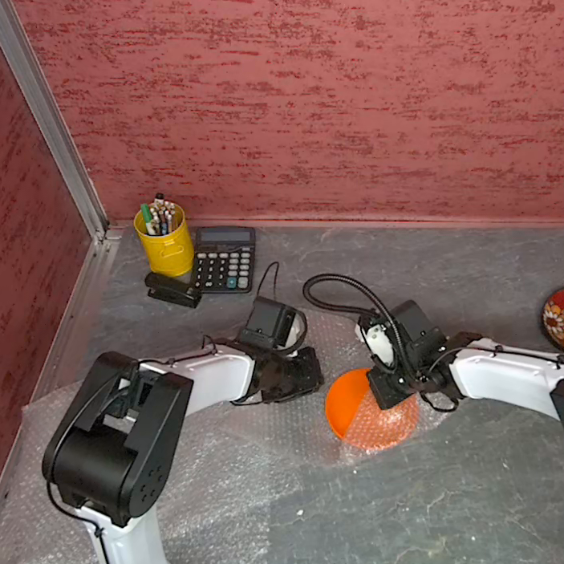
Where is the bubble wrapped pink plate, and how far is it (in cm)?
(249, 472), 88.9 cm
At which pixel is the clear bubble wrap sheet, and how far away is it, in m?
(218, 530), 0.838 m
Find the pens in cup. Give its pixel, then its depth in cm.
(159, 215), 100.9 cm
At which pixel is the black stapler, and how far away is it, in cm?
(183, 290), 108.1 cm
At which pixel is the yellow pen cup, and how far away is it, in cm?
(169, 255), 108.3 cm
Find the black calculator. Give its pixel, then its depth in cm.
(223, 259), 114.7 cm
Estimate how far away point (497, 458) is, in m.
0.919
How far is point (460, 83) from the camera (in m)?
1.000
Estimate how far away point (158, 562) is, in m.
0.636
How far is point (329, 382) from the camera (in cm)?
98.4
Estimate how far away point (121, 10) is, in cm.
91.1
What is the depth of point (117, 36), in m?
0.947
